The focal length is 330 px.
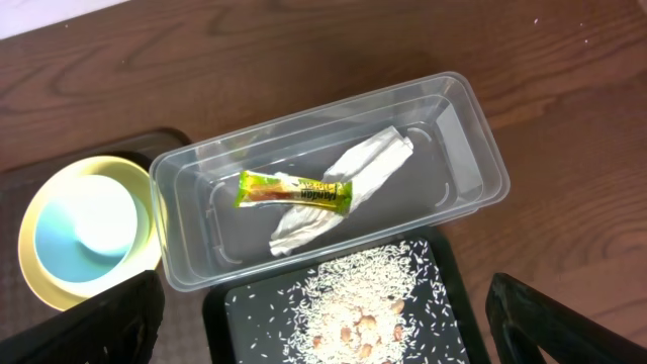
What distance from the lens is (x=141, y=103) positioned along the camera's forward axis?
1.458 ft

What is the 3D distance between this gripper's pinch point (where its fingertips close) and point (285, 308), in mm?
301

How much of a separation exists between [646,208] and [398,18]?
1.221 ft

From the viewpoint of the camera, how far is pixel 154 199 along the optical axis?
0.305 meters

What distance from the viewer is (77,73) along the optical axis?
46.3cm

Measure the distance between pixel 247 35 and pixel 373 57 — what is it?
7.00 inches

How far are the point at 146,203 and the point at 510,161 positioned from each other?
43.9cm

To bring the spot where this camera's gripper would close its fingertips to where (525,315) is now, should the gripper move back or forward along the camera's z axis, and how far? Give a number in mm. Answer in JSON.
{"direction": "back", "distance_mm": 17}

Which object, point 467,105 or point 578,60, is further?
point 578,60

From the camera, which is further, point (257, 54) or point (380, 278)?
point (257, 54)

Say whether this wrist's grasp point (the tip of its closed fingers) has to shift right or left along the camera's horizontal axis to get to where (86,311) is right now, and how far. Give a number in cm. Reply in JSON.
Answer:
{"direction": "left", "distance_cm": 4.9}

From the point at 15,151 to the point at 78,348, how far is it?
1.752 feet

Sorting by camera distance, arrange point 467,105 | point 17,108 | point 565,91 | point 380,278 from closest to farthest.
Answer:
point 467,105
point 380,278
point 565,91
point 17,108

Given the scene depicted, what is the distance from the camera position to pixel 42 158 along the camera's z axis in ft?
1.439

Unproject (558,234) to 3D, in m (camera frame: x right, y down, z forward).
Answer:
(0.271, 0.061, 0.370)

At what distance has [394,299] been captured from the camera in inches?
14.35

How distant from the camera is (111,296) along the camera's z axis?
0.246 ft

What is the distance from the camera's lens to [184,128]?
0.432 meters

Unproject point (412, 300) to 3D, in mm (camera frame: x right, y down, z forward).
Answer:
(103, 134, 363)

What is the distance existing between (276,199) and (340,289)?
125mm

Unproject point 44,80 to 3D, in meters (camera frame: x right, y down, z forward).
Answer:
(-0.394, -0.143, 0.465)

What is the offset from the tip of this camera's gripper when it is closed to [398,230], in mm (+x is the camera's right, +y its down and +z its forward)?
(72, 11, 206)

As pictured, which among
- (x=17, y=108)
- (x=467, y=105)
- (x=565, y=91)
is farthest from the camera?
(x=17, y=108)

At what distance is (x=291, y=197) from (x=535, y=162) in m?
0.293

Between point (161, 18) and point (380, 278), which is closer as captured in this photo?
point (380, 278)

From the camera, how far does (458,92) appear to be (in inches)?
12.47

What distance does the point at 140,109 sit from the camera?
443mm
